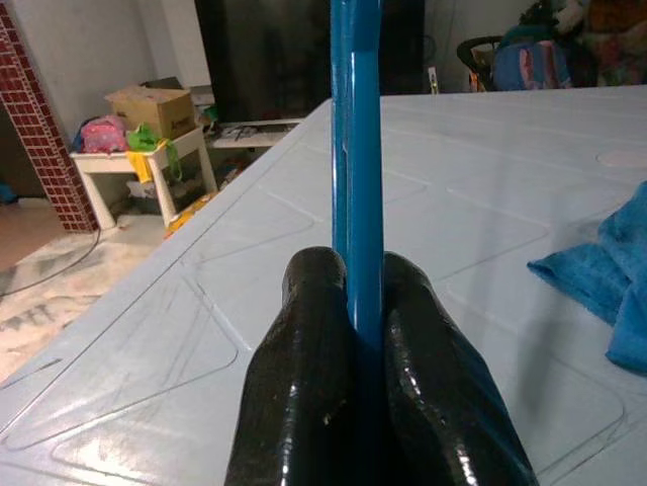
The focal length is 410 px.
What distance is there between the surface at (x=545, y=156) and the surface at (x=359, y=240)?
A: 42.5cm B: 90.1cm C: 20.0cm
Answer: A
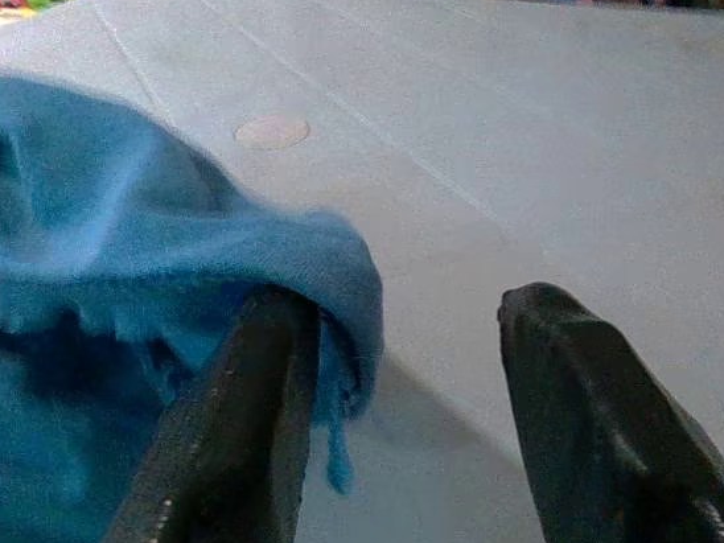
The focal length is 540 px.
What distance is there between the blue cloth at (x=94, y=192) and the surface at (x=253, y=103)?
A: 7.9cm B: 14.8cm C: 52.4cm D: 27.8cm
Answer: D
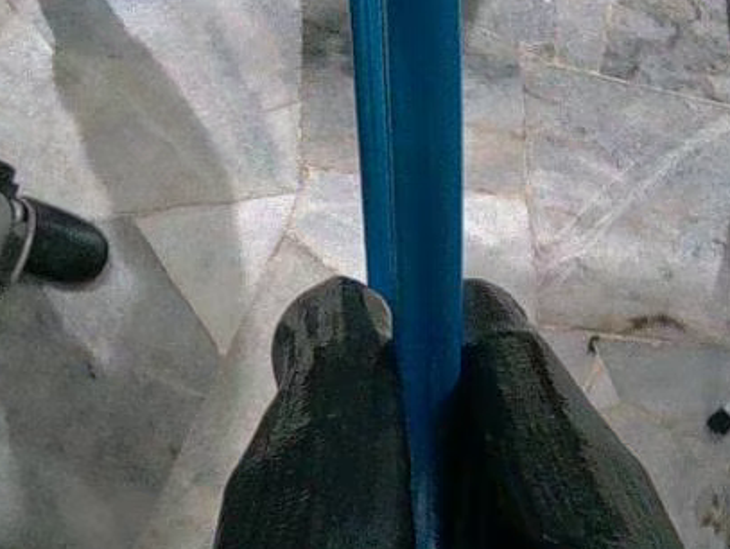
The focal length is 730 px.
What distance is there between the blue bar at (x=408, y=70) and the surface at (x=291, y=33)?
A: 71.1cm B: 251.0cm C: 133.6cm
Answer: A
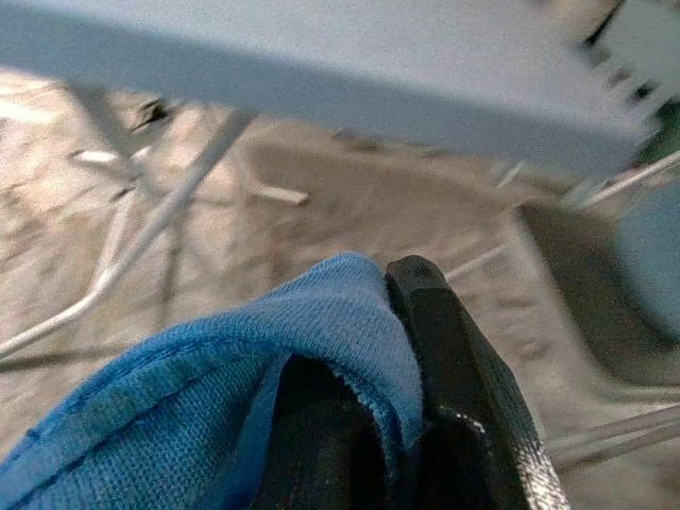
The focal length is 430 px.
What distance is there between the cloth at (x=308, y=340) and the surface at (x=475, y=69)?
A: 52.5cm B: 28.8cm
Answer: B
